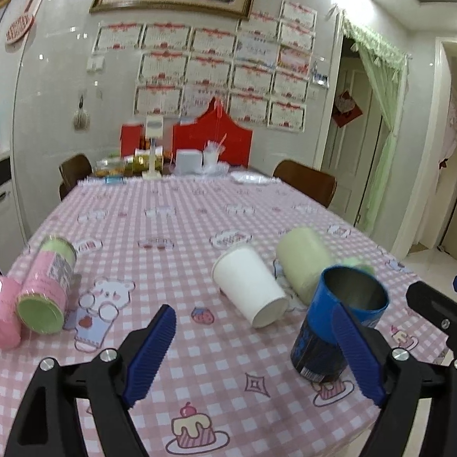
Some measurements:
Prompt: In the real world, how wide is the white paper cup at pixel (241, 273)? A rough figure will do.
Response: 0.06 meters

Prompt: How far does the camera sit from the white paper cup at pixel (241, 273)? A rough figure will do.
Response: 0.28 meters

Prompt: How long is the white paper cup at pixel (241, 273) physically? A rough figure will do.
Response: 0.10 meters

